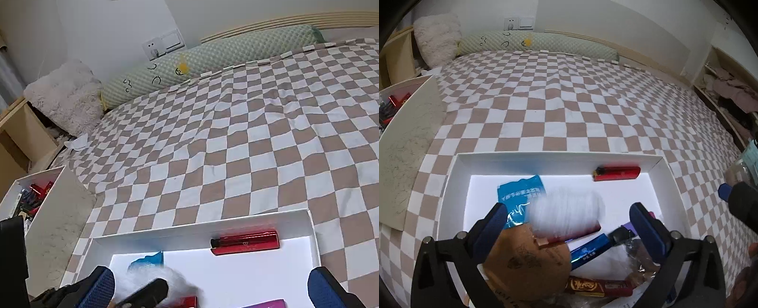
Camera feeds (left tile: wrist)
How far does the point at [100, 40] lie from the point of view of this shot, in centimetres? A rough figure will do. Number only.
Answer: 91
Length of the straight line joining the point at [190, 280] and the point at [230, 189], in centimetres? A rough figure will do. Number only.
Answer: 14
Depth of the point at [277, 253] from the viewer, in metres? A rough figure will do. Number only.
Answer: 0.22
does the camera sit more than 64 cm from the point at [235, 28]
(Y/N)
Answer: Y.
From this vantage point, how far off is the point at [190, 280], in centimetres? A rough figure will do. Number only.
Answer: 24
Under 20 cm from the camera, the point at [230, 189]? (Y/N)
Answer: N.
